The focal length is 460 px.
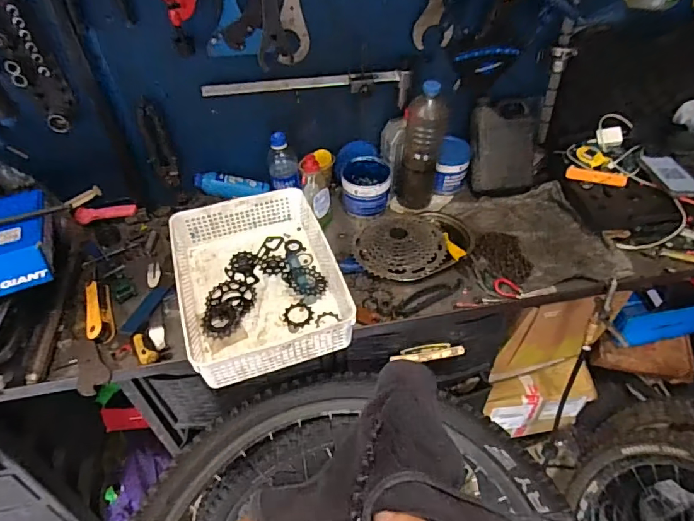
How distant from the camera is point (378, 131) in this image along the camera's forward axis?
96.8cm

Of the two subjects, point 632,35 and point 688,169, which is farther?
point 632,35

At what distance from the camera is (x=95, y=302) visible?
792 mm

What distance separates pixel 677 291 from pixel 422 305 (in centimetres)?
69.6

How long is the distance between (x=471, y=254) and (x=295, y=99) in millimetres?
452

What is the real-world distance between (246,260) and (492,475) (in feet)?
1.788

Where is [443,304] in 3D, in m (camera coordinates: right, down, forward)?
(0.168, 0.077, 0.802)

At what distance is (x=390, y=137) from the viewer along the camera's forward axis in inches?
37.27

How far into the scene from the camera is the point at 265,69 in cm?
82.9

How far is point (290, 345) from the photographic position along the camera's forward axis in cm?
67.3

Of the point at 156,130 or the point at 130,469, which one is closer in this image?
the point at 156,130

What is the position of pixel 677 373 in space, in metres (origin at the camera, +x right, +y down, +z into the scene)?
(0.795, 0.272, 1.110)

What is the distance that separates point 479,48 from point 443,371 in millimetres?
618

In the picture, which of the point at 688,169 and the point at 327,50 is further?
the point at 688,169

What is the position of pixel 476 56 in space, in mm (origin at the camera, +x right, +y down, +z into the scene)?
(246, -389, 880)

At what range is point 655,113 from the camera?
101.4cm

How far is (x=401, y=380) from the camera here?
1.438ft

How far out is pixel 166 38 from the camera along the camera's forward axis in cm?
76.4

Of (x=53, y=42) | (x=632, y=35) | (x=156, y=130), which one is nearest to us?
(x=53, y=42)

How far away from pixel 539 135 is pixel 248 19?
2.095 ft

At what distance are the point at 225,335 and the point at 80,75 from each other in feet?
1.698

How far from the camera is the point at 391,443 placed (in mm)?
394

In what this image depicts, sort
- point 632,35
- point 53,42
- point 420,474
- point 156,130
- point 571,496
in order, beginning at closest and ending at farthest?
point 420,474 → point 53,42 → point 156,130 → point 632,35 → point 571,496
